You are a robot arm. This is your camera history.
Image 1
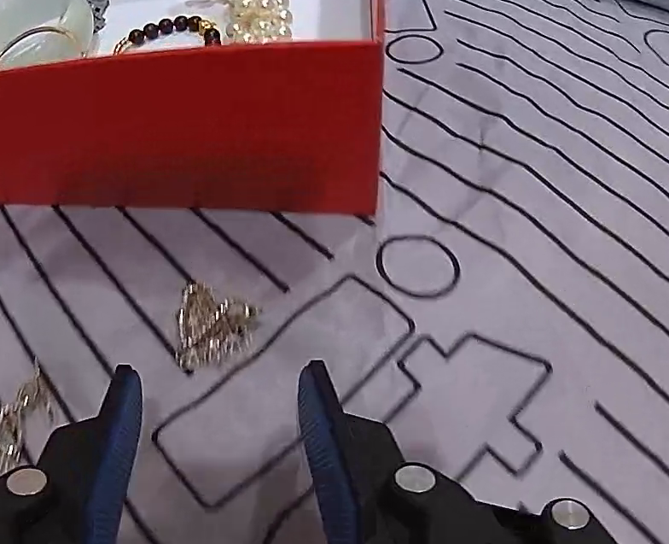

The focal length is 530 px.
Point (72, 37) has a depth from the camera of 215 millimetres.
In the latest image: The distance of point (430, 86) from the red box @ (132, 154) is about 125 millimetres.
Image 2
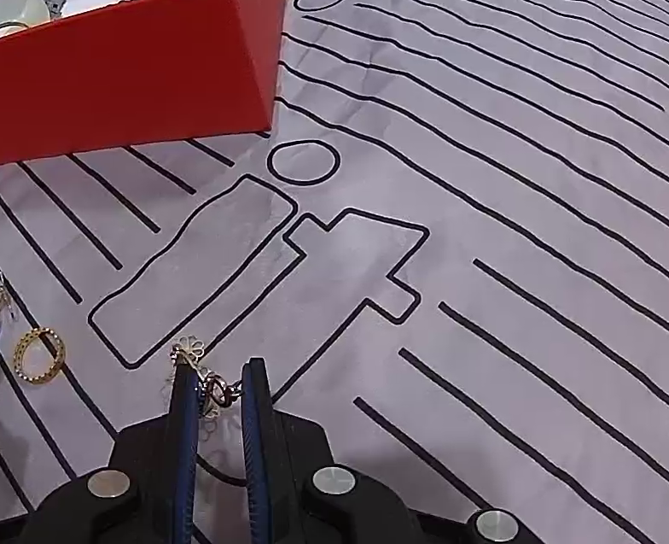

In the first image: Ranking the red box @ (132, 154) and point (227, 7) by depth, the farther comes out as point (227, 7).
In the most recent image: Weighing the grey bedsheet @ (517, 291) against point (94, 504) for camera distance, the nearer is point (94, 504).
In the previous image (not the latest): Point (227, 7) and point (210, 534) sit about 249 millimetres from each other.
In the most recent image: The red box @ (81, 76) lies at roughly 170 millimetres from the camera.
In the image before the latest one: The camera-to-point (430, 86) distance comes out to 211 millimetres.
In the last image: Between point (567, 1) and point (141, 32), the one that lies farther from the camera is point (567, 1).
